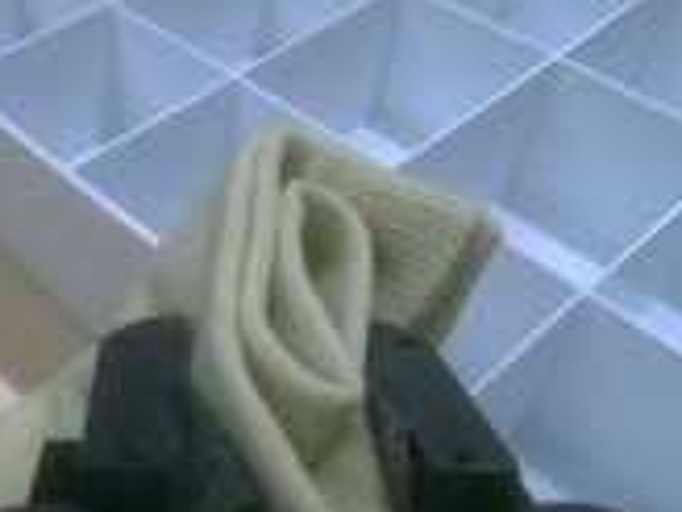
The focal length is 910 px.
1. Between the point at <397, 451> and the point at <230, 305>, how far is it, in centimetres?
I'd say 2.2 centimeters.
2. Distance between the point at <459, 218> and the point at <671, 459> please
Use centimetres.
About 15.2 centimeters, straight-line.
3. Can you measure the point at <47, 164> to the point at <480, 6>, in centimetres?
roughly 21.6 centimeters
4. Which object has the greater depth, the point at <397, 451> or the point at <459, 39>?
My answer is the point at <459, 39>.
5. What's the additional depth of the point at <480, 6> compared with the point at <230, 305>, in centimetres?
The gap is 28.7 centimeters.
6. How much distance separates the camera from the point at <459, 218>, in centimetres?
11.0 centimeters or so.
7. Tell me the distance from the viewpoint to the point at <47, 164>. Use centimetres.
The depth is 21.5 centimeters.
